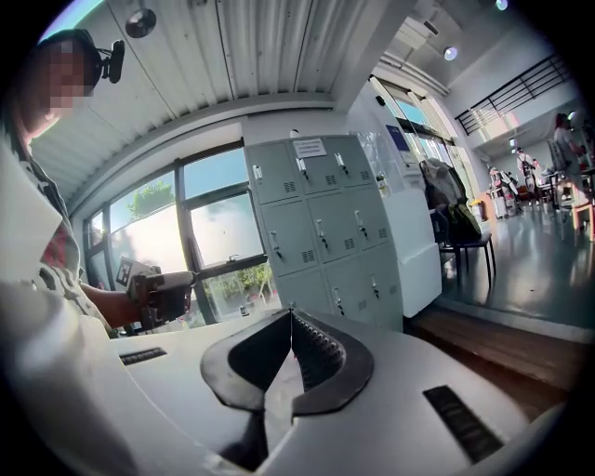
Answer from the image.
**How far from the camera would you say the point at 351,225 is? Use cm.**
approximately 92.0 centimeters

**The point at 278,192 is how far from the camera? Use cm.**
approximately 85.4 centimeters

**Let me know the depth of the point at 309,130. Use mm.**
approximately 1397 millimeters

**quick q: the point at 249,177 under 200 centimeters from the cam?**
yes

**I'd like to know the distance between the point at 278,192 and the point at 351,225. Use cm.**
approximately 53.2 centimeters

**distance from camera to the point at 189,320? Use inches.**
approximately 53.3 inches

